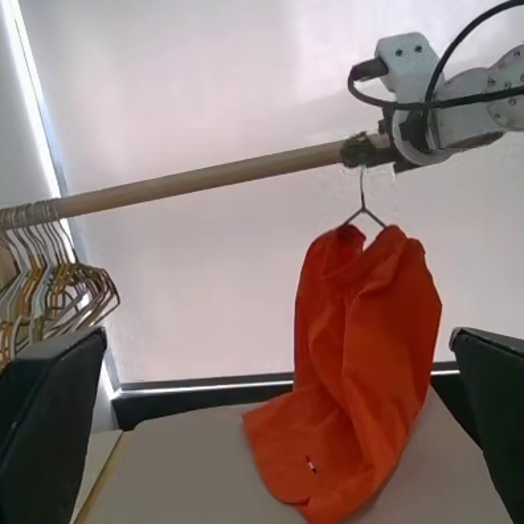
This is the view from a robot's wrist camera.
the cloth near column 327, row 442 depth estimate: 0.55 m
the cloth near column 327, row 442 tip-to-tip length: 0.30 m
